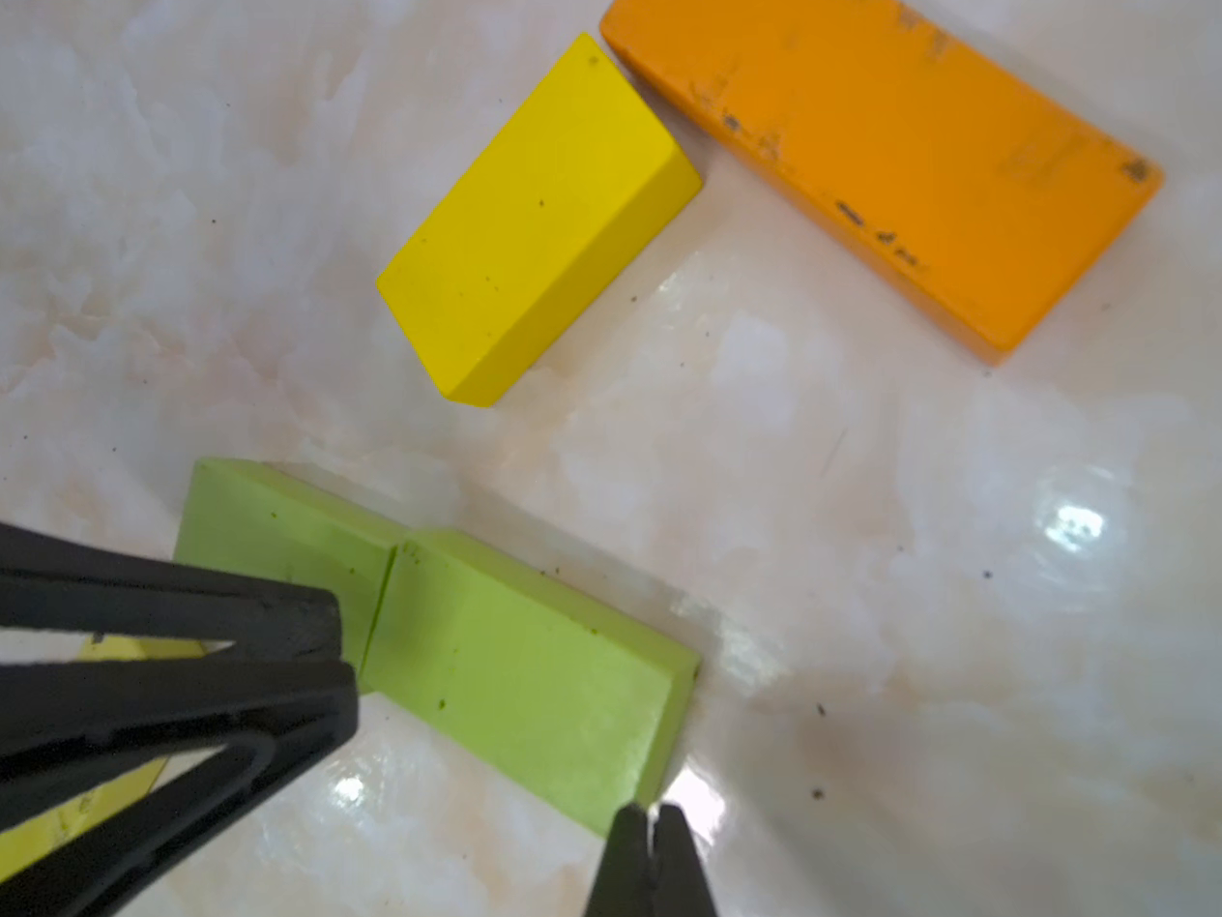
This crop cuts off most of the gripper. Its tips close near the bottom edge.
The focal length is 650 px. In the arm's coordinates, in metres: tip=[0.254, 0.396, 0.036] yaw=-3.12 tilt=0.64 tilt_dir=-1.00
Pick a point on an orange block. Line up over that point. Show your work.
Orange block: at (935, 161)
Spot straight below the gripper: (713, 799)
Offset right in the image ≈ 0.039 m
Offset up in the image ≈ 0.095 m
Image right, in the arm's axes = (cos(yaw), sin(yaw)) = (cos(-3.12), sin(-3.12)) = (-1.000, -0.022)
Image up, in the arm's axes = (-sin(yaw), cos(yaw)) = (0.022, -1.000)
Move = offset right × image right + offset up × image up = 0.039 × (-1.000, -0.022) + 0.095 × (0.022, -1.000) = (-0.037, -0.096) m
New position = tip + move = (0.254, 0.396) + (-0.037, -0.096) = (0.217, 0.300) m
Distance to move = √((-0.037)² + (-0.096)²) = 0.103 m
Lined up to begin with (within 0.02 m)? 0.103 ≥ 0.02, so no
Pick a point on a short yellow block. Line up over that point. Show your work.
Short yellow block: at (561, 201)
Spot straight below the gripper: (713, 799)
Offset right in the image ≈ -0.023 m
Offset up in the image ≈ 0.100 m
Image right, in the arm's axes = (cos(yaw), sin(yaw)) = (cos(-3.12), sin(-3.12)) = (-1.000, -0.022)
Image up, in the arm's axes = (-sin(yaw), cos(yaw)) = (0.022, -1.000)
Move = offset right × image right + offset up × image up = -0.023 × (-1.000, -0.022) + 0.100 × (0.022, -1.000) = (0.025, -0.099) m
New position = tip + move = (0.254, 0.396) + (0.025, -0.099) = (0.279, 0.297) m
Distance to move = √(0.025² + (-0.099)²) = 0.102 m
Lined up to begin with (within 0.02 m)? 0.102 ≥ 0.02, so no
